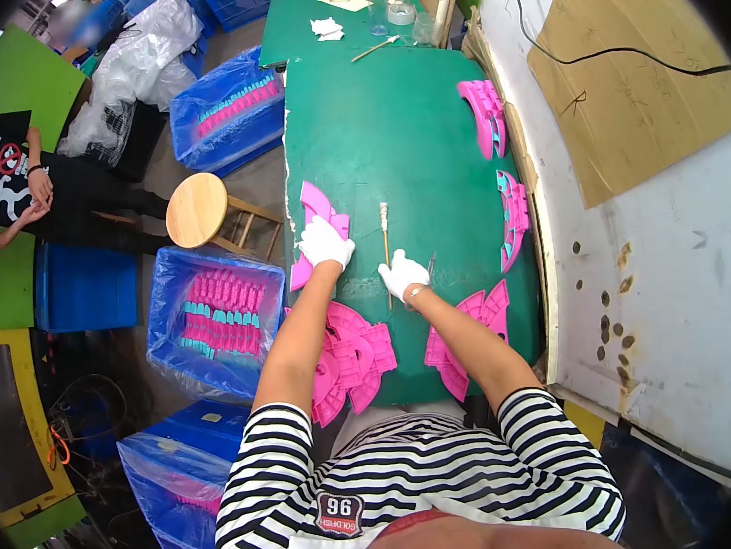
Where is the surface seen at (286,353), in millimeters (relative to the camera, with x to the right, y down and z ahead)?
(-105, 104, 357)

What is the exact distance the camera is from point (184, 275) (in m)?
1.195

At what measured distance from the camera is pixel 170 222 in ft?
2.830

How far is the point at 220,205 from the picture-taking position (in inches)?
33.82

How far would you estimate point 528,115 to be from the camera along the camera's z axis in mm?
452

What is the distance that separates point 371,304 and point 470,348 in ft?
0.910

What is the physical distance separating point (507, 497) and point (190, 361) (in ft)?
4.390

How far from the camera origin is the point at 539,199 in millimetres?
462

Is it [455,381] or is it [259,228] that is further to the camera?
[259,228]

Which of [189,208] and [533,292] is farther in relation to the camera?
[189,208]

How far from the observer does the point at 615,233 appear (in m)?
0.274

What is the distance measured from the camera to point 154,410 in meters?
1.403

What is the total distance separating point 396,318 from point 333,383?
0.196 metres

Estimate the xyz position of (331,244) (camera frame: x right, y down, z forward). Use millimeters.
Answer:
(-65, -59, 549)

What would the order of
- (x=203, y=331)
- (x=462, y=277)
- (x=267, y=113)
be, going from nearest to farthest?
(x=462, y=277) → (x=267, y=113) → (x=203, y=331)

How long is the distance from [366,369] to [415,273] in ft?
0.731

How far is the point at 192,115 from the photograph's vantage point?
3.916 ft

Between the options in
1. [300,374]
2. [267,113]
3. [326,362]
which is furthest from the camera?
[267,113]

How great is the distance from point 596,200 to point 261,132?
54.82 inches

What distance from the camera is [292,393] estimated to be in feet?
1.002

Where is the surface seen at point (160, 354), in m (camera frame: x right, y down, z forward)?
(-0.973, 0.376, 1.053)

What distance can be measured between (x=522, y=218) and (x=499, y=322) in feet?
0.780

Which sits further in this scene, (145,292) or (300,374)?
(145,292)
